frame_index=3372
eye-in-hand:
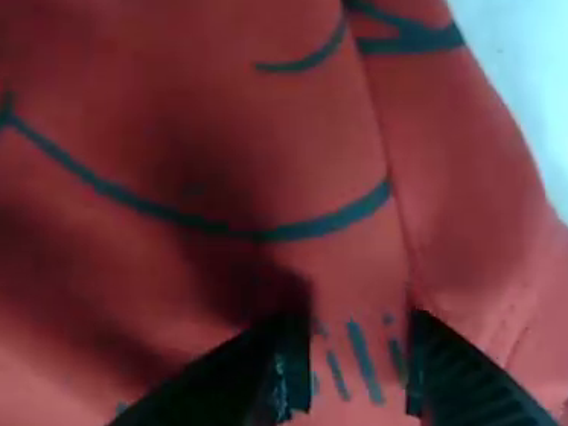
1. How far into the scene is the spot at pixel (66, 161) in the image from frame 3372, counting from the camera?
Close to 12.4 centimeters.
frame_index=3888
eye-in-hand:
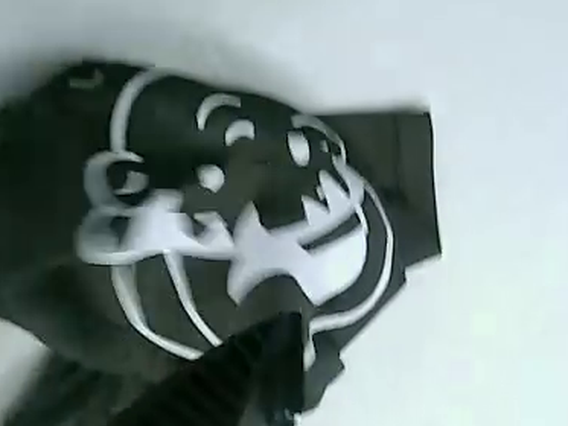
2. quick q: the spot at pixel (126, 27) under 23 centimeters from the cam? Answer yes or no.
No.
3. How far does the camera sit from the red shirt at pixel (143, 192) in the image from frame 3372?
The camera is 12.6 centimeters from the red shirt at pixel (143, 192) in the image from frame 3372.
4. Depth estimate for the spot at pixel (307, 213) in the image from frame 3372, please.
I'd estimate 12.2 centimeters.
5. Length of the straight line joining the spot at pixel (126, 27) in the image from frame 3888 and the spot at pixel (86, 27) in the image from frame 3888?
I'd say 1.6 centimeters.
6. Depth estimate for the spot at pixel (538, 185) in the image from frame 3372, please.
Somewhere near 12.7 centimeters.
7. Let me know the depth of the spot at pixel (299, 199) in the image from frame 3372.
Its depth is about 12.2 centimeters.
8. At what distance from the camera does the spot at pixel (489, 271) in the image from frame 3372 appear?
Estimated at 12.8 centimeters.
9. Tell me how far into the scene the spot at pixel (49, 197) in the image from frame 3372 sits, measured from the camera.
Its depth is about 12.6 centimeters.
